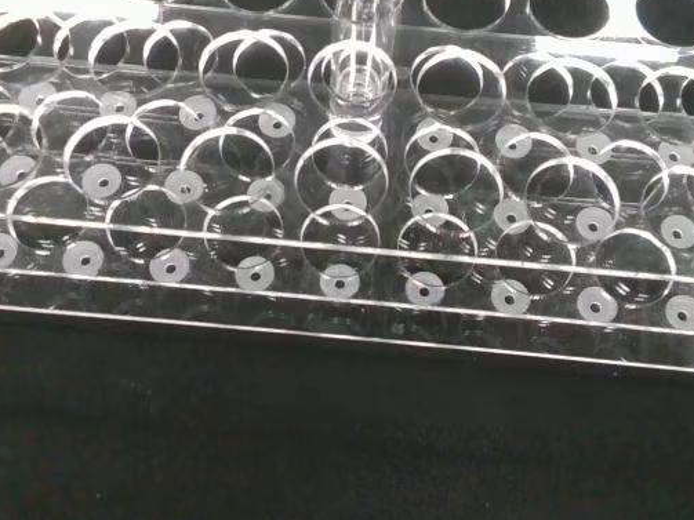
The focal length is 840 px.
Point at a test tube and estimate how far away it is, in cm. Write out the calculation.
Position in the image: (364, 20)
Endpoints: (336, 0), (400, 7)
Apparent size = sqrt((400 - 336)^2 + (7 - 0)^2) = 64 px
Actual size ≈ 1.5 cm
Depth = focal length * actual size / apparent size = 840 * 1.5 / 64 = 19.7 cm
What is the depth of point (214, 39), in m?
0.19
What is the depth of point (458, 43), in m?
0.19
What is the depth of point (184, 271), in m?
0.23
